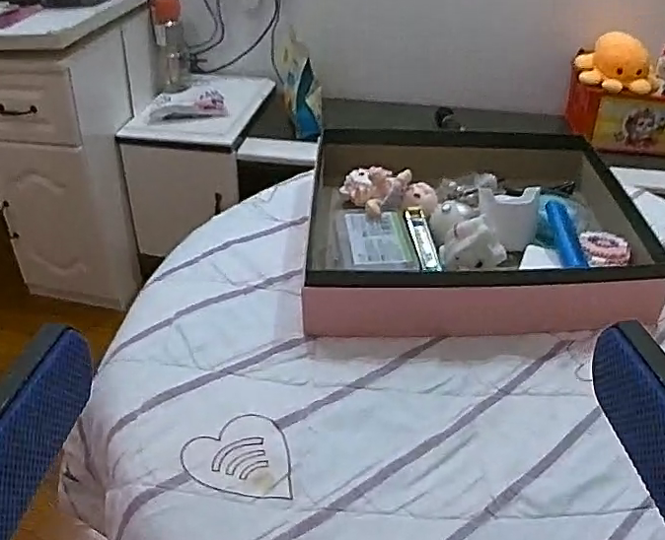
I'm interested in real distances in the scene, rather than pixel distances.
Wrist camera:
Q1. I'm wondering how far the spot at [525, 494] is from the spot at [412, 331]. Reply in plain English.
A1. From the spot at [412, 331] to the spot at [525, 494] it is 150 millimetres.

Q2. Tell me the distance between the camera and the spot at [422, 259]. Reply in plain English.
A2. Relative to the camera, the spot at [422, 259] sits at a depth of 470 millimetres.

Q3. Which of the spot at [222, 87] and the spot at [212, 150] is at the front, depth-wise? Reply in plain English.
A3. Measured from the camera, the closer of the spot at [222, 87] and the spot at [212, 150] is the spot at [212, 150].

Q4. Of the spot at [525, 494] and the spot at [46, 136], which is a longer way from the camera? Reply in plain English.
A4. When the spot at [525, 494] and the spot at [46, 136] are compared by camera distance, the farther is the spot at [46, 136].

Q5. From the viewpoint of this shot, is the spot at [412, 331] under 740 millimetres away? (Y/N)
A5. Y

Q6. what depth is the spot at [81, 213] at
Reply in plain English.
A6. Seen from the camera, the spot at [81, 213] lies at a depth of 1321 millimetres.

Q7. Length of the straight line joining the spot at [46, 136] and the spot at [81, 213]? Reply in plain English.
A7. The direct distance between the spot at [46, 136] and the spot at [81, 213] works out to 202 millimetres.

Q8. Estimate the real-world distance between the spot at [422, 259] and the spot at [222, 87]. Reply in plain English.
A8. The distance from the spot at [422, 259] to the spot at [222, 87] is 1207 millimetres.

